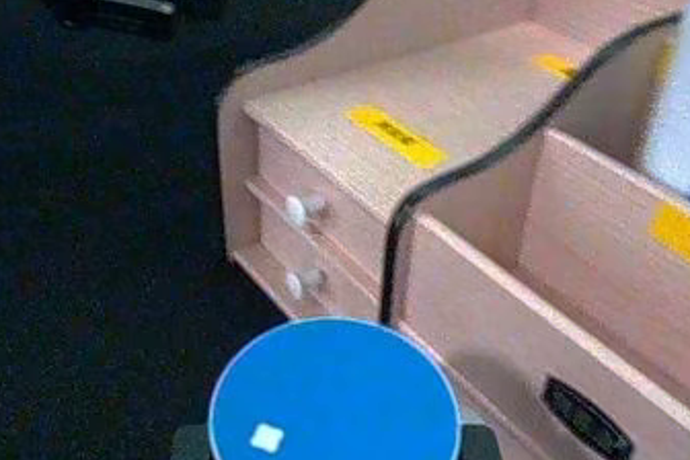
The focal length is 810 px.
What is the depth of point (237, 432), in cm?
15.0
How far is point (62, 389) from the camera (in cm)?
31.8
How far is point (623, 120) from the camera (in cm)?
30.5
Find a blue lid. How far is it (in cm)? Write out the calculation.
Location: (335, 428)
Edges: (210, 426), (458, 426)
Apparent span = 458 - 210 = 248 px
True span ≈ 4.6 cm
Distance = focal length * true span / apparent span = 810 * 4.6 / 248 = 15.0 cm
